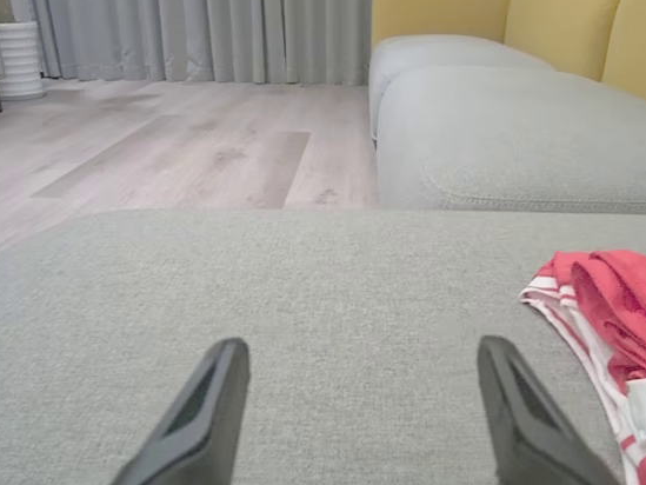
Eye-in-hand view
**In this picture, how far from the camera is the surface at (432, 28)?
A) 1552 mm
B) 2796 mm**
B)

**From the camera, how far is the surface at (184, 147)?
A) 1095 mm
B) 9185 mm
C) 4521 mm
D) 2225 mm**
D)

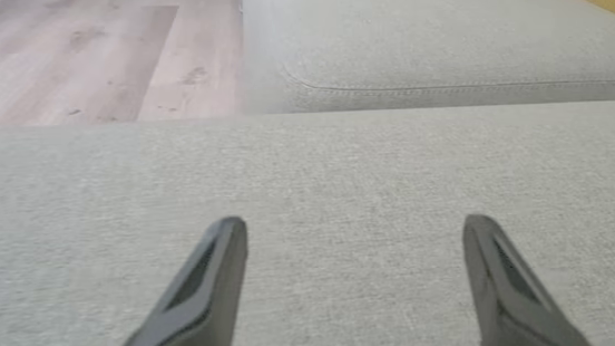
**In this picture, how far from the camera is the surface at (381, 202)?
A) 152 mm
B) 266 mm
C) 466 mm
D) 817 mm**
B)

**From the camera, how far is the surface at (213, 70)?
A) 2379 mm
B) 3540 mm
C) 5267 mm
D) 1599 mm**
D)

